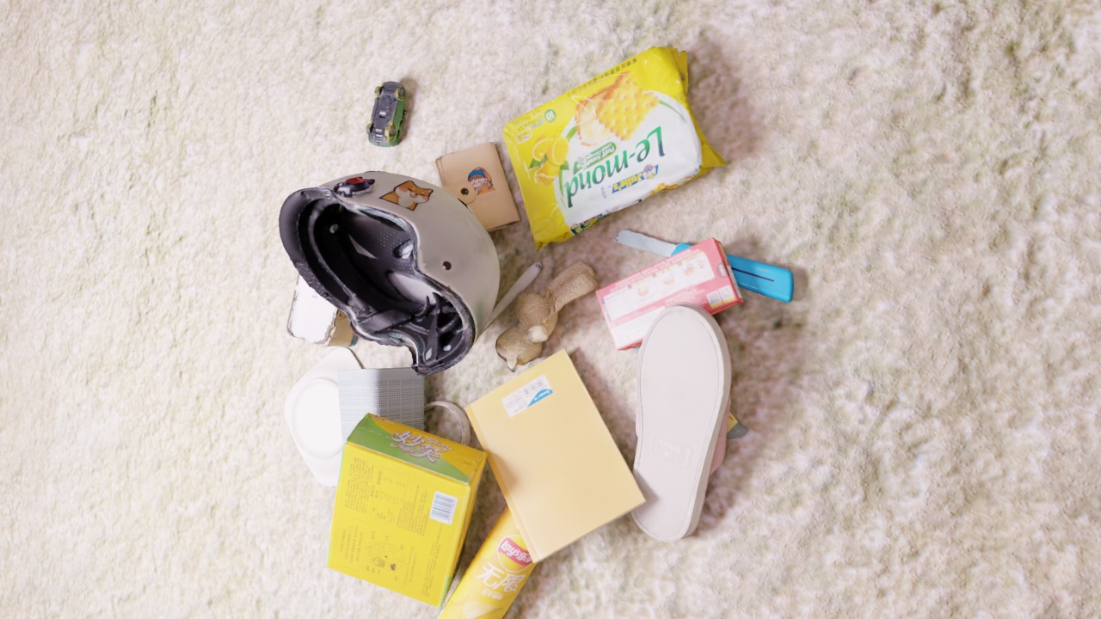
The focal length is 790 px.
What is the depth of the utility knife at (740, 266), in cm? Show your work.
Opposite edges: (620, 230), (793, 288)
Physical size across the view ~ 20.5 cm
Apparent size = sqrt((793 - 620)**2 + (288 - 230)**2) = 182 px
Distance from the camera = focal length * physical size / apparent size = 790 * 20.5 / 182 = 89.0 cm
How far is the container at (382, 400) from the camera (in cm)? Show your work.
Opposite edges: (339, 404), (425, 404)
Physical size across the view ~ 11.1 cm
Apparent size = 425 - 339 = 86 px
Distance from the camera = focal length * physical size / apparent size = 790 * 11.1 / 86 = 102.0 cm
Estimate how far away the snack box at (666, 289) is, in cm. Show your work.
Opposite edges: (605, 321), (731, 268)
Physical size across the view ~ 15.2 cm
Apparent size = sqrt((731 - 605)**2 + (321 - 268)**2) = 137 px
Distance from the camera = focal length * physical size / apparent size = 790 * 15.2 / 137 = 87.6 cm
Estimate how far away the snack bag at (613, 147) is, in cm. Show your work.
Opposite edges: (519, 189), (691, 107)
Physical size across the view ~ 22.1 cm
Apparent size = sqrt((691 - 519)**2 + (189 - 107)**2) = 191 px
Distance from the camera = focal length * physical size / apparent size = 790 * 22.1 / 191 = 91.4 cm
